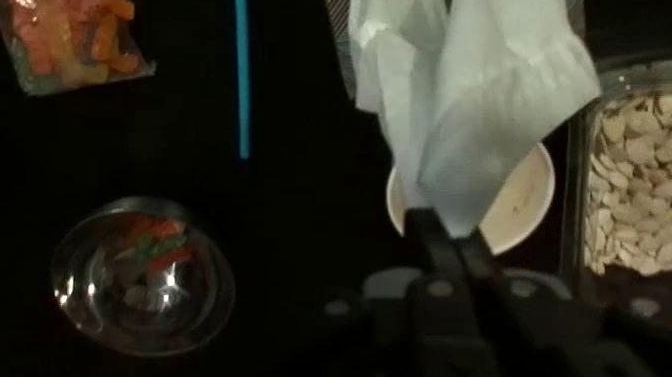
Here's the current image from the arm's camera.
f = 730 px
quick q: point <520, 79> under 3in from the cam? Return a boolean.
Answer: False
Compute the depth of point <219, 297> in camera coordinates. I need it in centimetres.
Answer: 50.6cm
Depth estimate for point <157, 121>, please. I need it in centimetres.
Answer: 48.8cm
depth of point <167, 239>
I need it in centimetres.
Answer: 50.5cm
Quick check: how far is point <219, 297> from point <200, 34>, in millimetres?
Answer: 179mm
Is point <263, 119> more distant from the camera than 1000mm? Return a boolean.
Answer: False
